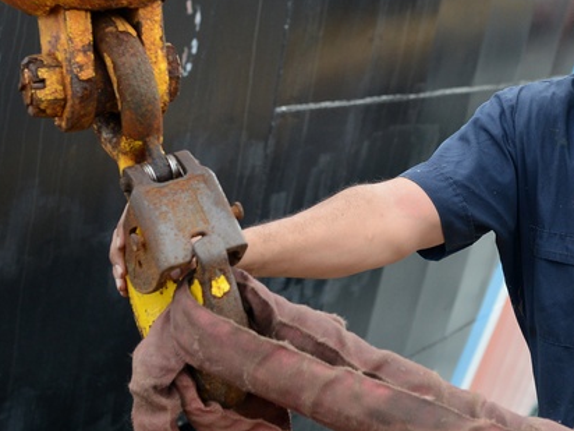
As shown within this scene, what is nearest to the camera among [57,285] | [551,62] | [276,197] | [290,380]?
[290,380]

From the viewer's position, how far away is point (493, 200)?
2271 millimetres

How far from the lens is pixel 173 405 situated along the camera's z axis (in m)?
1.57

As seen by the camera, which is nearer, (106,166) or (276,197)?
(106,166)

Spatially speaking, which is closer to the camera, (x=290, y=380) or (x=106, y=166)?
(x=290, y=380)

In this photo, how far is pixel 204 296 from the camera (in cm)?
156

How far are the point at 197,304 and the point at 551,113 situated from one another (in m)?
0.96

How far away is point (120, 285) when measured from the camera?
175 cm

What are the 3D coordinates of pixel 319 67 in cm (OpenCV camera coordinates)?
(9, -40, 359)

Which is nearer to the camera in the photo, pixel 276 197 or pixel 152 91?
pixel 152 91

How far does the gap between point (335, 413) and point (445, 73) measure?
2.74m

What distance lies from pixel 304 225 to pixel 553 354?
1.76ft

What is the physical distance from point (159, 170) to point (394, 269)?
2726 millimetres

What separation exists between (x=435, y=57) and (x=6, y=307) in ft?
5.39

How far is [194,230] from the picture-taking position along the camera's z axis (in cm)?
156

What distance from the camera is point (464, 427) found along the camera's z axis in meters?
1.47

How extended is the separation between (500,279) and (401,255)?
302 centimetres

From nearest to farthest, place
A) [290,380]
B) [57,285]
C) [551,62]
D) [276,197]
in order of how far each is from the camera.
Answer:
[290,380] → [57,285] → [276,197] → [551,62]

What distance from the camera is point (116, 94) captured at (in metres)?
1.65

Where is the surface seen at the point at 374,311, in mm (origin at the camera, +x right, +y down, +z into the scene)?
(277, 304, 4278)

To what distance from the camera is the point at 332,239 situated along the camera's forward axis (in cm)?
208

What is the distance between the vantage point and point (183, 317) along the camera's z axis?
1554 mm

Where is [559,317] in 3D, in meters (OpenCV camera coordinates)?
(0.46, 0.17, 2.26)
